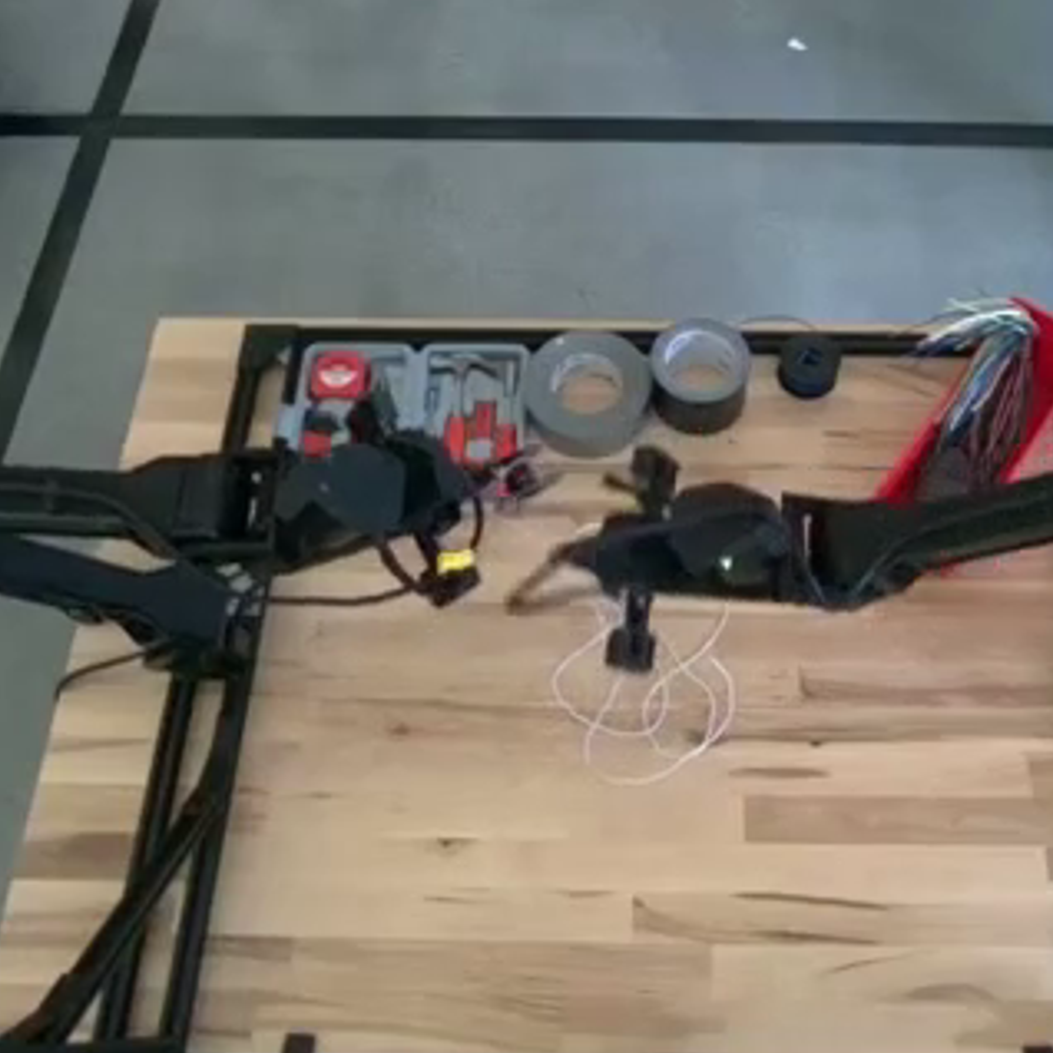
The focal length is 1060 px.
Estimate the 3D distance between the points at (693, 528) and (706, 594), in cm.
10.0
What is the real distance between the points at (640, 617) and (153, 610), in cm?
42.0
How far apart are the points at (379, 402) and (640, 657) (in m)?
0.292
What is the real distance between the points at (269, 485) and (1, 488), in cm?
17.1
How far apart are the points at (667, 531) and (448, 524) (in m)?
0.185
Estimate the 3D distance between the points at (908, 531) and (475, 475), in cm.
37.3
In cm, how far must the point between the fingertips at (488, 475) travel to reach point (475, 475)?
2.2
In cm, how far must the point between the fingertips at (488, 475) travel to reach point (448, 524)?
8.3
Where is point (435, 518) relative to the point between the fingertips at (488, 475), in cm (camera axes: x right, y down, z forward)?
-2.8, 3.7, -8.0
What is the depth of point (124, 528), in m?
0.727
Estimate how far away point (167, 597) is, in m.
0.901
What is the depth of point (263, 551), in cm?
73.2
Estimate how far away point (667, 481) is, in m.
0.860
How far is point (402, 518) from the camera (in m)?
0.812
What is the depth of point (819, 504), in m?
0.797
